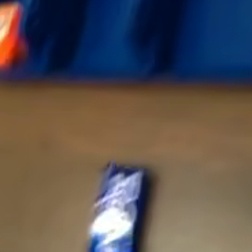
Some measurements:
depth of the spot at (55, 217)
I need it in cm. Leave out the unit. 38.2
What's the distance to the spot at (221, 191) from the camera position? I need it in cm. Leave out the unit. 33.9
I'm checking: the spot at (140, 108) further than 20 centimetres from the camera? yes
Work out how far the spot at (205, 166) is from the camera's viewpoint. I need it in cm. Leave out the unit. 34.9
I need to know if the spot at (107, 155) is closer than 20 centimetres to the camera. no
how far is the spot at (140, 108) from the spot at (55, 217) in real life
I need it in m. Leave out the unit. 0.118
